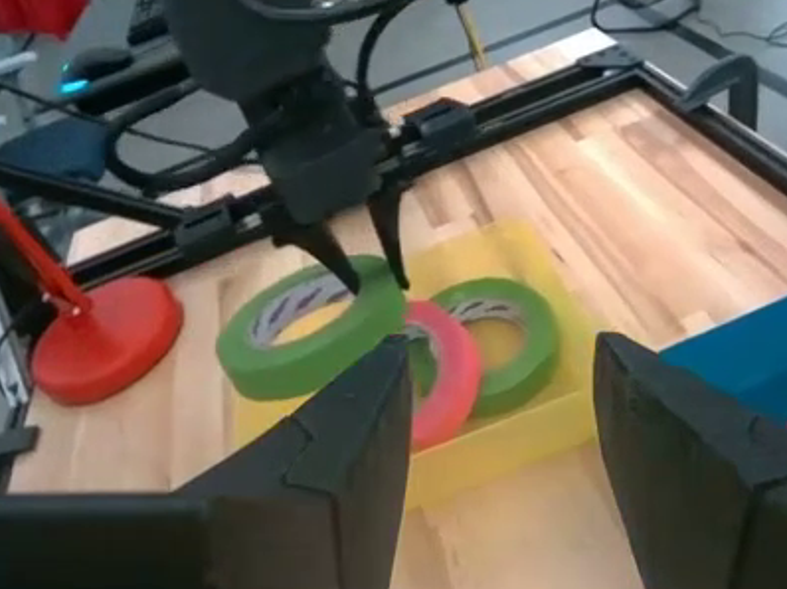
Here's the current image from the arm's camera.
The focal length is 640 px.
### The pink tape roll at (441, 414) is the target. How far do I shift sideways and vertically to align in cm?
1.5 cm to the left, then 20.2 cm down

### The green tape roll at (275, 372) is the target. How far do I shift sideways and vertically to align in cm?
10.8 cm to the left, then 13.6 cm down

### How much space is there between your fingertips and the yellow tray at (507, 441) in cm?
32.2 cm

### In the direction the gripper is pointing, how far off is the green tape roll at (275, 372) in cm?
22.0 cm

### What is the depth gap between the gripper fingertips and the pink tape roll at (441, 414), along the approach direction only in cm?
27.6 cm

